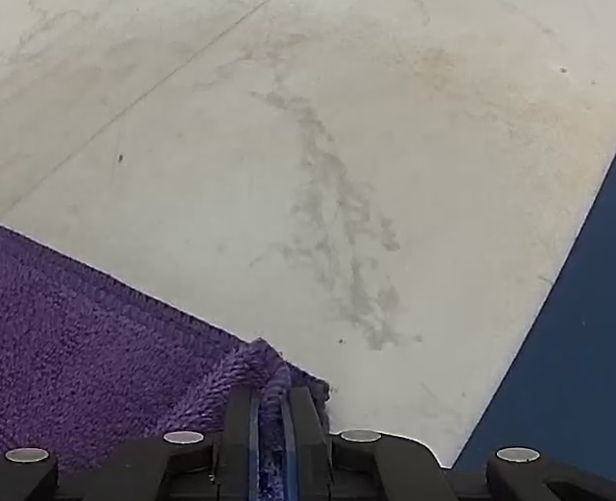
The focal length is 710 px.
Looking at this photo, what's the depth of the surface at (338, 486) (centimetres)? Its depth is about 9.6 centimetres.
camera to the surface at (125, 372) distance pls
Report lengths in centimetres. Around 18.0 centimetres.
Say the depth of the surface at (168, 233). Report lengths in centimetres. Roughly 21.5 centimetres.
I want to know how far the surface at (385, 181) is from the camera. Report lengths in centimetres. Its depth is about 22.9 centimetres.
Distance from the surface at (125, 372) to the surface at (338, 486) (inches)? Looks like 3.9 inches.
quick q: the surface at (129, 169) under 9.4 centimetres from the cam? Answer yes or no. No.
